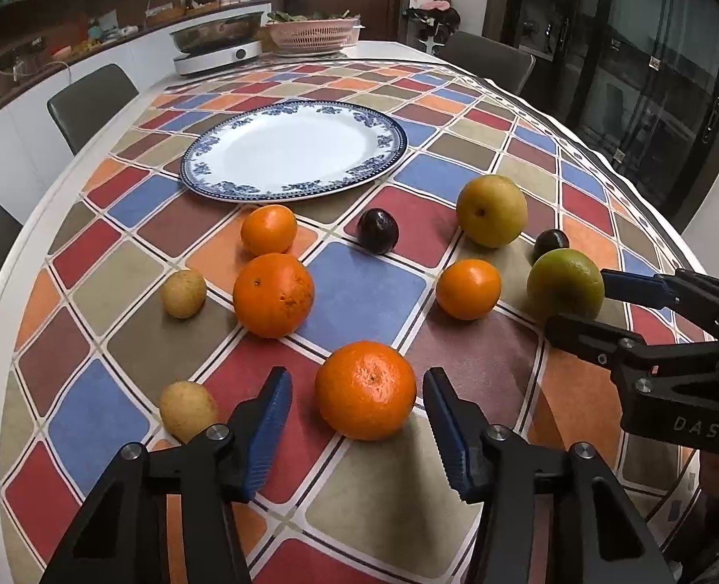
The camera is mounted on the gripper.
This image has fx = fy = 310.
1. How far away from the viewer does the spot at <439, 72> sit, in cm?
56.4
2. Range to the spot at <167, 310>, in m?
0.146
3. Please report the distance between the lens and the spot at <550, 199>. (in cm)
25.2
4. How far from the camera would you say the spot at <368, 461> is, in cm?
11.9
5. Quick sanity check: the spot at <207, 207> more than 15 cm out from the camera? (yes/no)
yes
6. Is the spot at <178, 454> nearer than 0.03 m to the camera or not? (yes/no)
no
